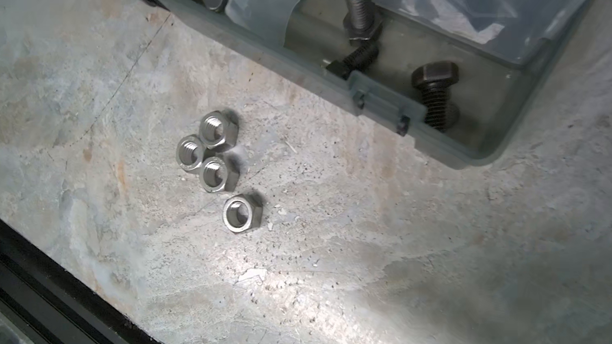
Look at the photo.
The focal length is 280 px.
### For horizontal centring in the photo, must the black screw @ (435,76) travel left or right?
Left

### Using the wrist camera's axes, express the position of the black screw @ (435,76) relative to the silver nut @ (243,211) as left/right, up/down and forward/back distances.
11.3 cm right / 6.6 cm up / 4.6 cm back

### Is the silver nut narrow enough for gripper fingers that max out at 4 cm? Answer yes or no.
Yes

